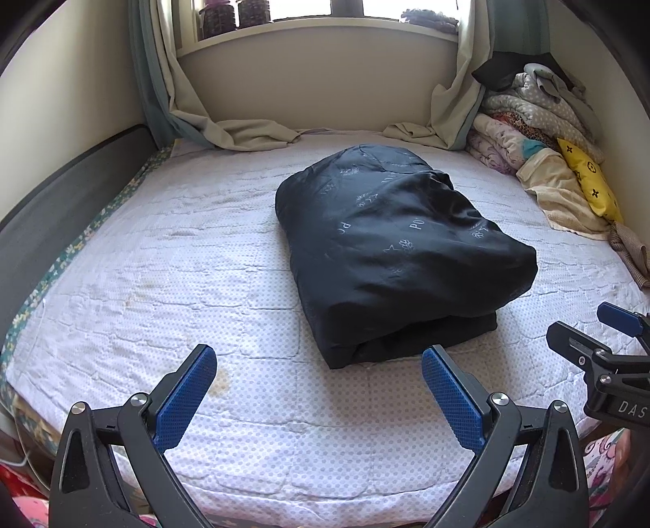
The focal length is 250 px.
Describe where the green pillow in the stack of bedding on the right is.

The pillow in that stack is yellow, not green, and it leans against the right side of the pile.

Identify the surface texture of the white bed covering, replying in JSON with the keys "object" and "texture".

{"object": "white bed covering", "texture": "quilted"}

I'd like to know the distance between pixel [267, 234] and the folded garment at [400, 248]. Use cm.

~27.1cm

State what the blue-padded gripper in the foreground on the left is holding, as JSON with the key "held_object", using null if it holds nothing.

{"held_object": null}

